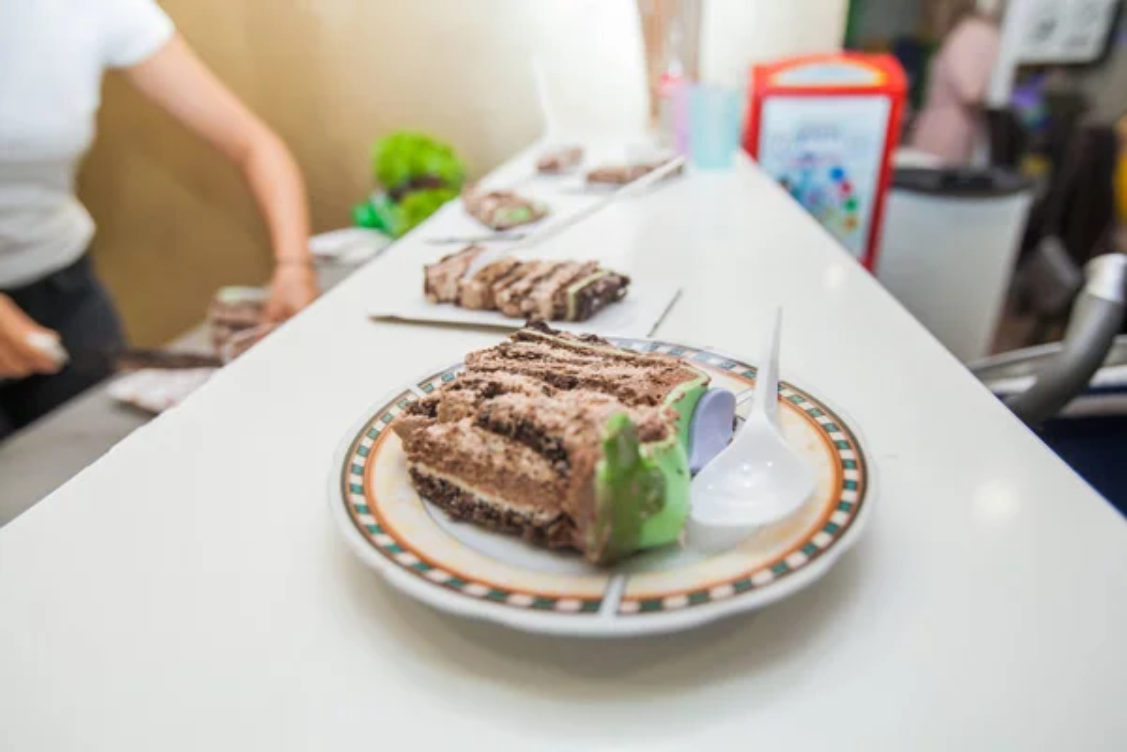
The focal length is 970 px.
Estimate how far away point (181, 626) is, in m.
0.338
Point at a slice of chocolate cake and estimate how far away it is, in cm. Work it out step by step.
Position in the image: (560, 442)
Endpoints: (395, 427), (684, 454)
Apparent size = √((684 - 395)² + (454 - 427)²) = 290 px
Physical size ≈ 10.8 cm
Distance = focal length · physical size / apparent size = 970 · 10.8 / 290 = 36.1 cm
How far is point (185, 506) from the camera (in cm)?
40.3
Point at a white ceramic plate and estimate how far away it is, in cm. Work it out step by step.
Position in the image: (566, 576)
Endpoints: (348, 542), (863, 519)
Apparent size = √((863 - 348)² + (542 - 519)²) = 516 px
Physical size ≈ 17.6 cm
Distance = focal length · physical size / apparent size = 970 · 17.6 / 516 = 33.1 cm
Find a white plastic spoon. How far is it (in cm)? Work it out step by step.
Position in the image: (752, 467)
Endpoints: (725, 546), (780, 309)
Apparent size = √((780 - 725)² + (546 - 309)²) = 243 px
Physical size ≈ 9.2 cm
Distance = focal length · physical size / apparent size = 970 · 9.2 / 243 = 36.7 cm
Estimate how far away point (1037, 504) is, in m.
0.382
